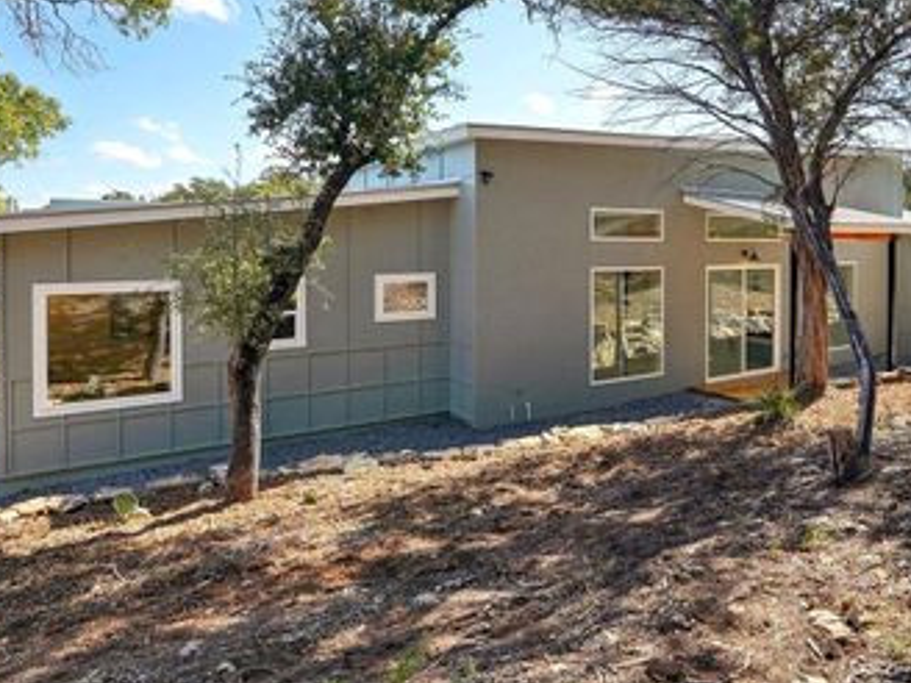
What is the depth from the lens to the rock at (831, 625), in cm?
361.1
